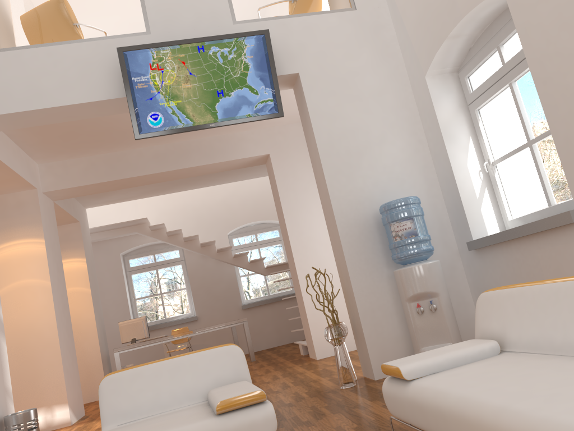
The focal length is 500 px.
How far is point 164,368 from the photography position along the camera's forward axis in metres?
3.10

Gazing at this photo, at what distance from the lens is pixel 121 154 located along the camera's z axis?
6.95 metres

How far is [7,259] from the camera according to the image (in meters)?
6.25

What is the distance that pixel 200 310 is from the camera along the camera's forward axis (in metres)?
10.5

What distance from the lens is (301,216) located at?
7157 millimetres

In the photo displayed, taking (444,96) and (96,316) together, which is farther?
(96,316)

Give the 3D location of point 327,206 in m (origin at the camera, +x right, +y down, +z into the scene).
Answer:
(0.39, -0.09, 4.83)

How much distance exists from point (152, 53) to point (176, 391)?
295 centimetres

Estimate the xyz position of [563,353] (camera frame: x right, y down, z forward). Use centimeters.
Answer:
(114, 57, 205)

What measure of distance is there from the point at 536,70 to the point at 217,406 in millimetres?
2929

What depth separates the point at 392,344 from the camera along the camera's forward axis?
450cm

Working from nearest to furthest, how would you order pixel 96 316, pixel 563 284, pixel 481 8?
1. pixel 563 284
2. pixel 481 8
3. pixel 96 316

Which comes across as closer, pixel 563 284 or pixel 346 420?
pixel 563 284

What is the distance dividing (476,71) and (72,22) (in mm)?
3913

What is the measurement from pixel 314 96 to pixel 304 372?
3.19 meters

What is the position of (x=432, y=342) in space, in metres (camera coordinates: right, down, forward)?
(1.22, 1.06, 4.17)

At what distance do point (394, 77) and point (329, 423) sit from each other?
11.2 ft

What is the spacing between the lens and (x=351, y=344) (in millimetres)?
6886

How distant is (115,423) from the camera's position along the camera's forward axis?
9.48 ft

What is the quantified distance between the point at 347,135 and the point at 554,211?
1.93 metres

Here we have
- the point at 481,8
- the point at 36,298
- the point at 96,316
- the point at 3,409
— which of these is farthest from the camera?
the point at 96,316

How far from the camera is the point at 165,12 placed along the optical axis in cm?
483

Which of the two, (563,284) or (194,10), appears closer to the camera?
(563,284)
